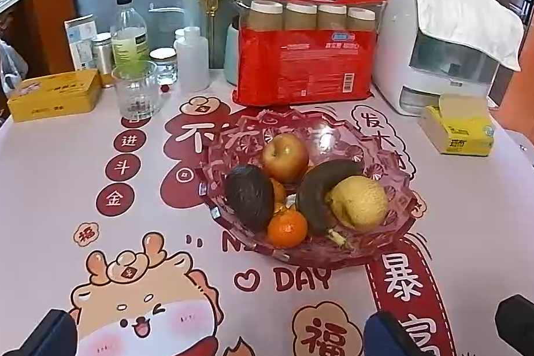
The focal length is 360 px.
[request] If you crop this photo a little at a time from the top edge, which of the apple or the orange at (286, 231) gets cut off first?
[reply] the apple
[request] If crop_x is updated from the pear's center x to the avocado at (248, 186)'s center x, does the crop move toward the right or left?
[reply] left
